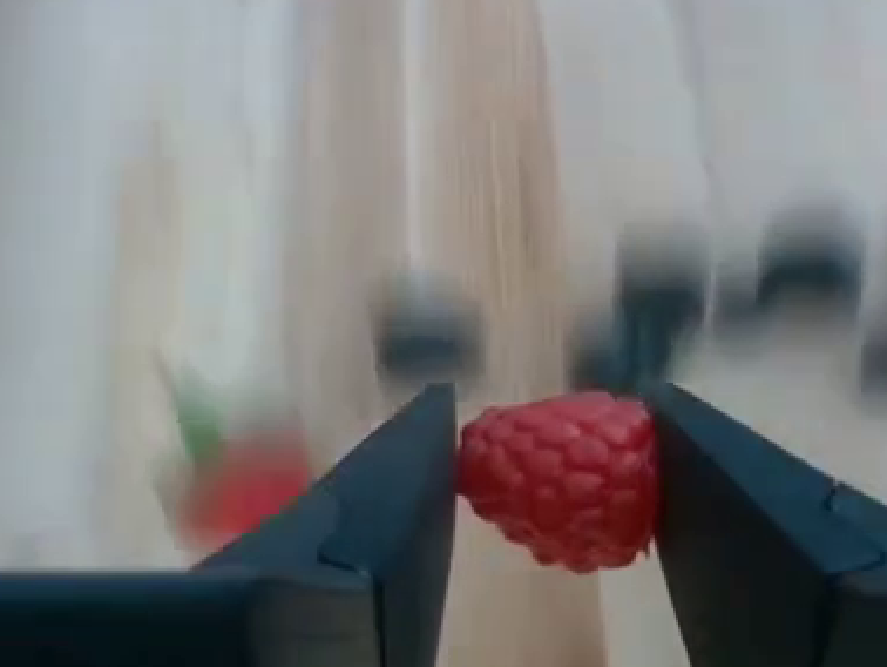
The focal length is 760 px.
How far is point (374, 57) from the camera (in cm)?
24.0
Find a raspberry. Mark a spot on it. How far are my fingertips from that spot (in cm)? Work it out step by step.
Where the fingertips would meet: pixel (560, 419), depth ≈ 11.0 cm
Raspberry: pixel (557, 454), depth ≈ 9.1 cm
Forward = object depth − fingertip depth = 9.1 − 11.0 = -1.9 cm
Right of the fingertips ≈ -0.2 cm
Down from the fingertips ≈ 0.1 cm
Distance = √(forward² + right² + down²) = √((-1.9)² + (-0.2)² + 0.1²) = 1.9 cm
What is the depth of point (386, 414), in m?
0.196
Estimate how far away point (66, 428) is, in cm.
19.8
